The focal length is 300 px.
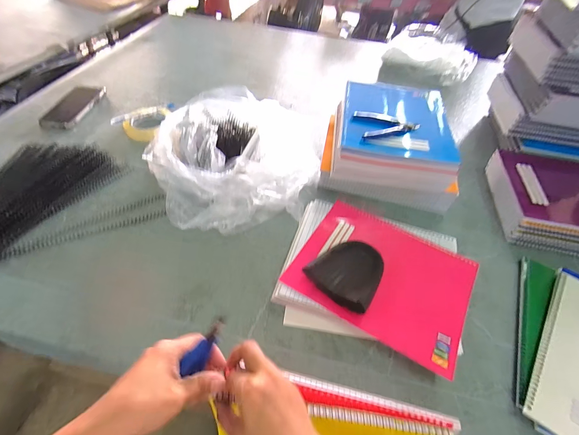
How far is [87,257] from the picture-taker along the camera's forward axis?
0.452 metres

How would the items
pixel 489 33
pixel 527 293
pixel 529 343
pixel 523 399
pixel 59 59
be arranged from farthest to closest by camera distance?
1. pixel 489 33
2. pixel 59 59
3. pixel 527 293
4. pixel 529 343
5. pixel 523 399

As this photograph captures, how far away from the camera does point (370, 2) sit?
6.438ft

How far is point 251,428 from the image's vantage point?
24.8 cm

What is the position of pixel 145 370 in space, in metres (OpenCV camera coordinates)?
(-0.126, 0.134, 0.259)

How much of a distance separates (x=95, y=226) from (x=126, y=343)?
0.228 meters

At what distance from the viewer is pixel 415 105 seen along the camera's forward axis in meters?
0.625

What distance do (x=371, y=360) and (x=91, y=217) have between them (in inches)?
20.07

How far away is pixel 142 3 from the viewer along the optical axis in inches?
72.67

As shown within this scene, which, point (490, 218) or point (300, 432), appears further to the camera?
point (490, 218)

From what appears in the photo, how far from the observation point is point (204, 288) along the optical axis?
44.0 centimetres

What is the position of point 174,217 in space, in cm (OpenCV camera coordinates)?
(-20.2, 0.0, 51.7)

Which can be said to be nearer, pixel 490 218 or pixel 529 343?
pixel 529 343

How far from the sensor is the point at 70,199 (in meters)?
0.538

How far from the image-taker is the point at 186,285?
1.435 feet

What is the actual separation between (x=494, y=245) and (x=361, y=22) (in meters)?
2.215

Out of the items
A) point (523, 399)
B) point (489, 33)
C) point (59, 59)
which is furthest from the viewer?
point (489, 33)

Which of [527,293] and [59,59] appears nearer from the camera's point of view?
[527,293]

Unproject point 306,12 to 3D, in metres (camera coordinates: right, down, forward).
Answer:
(0.102, -1.197, 1.732)

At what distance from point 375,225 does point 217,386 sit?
0.344 m

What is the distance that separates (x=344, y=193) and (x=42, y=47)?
1.470 meters

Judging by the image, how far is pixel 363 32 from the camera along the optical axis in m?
2.210

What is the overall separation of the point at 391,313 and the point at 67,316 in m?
0.444
